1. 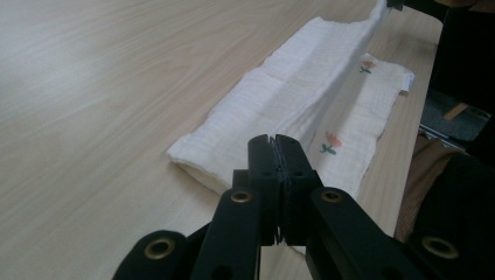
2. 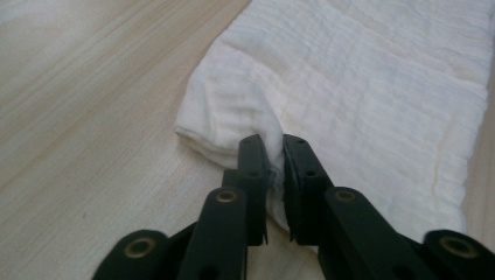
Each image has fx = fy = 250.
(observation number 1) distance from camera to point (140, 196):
17.4 cm.
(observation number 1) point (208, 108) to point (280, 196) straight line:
16.7 cm.
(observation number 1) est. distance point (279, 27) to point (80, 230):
32.5 cm.
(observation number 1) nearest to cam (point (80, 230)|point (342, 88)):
Point (80, 230).
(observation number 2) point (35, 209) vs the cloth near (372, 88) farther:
The cloth near (372, 88).
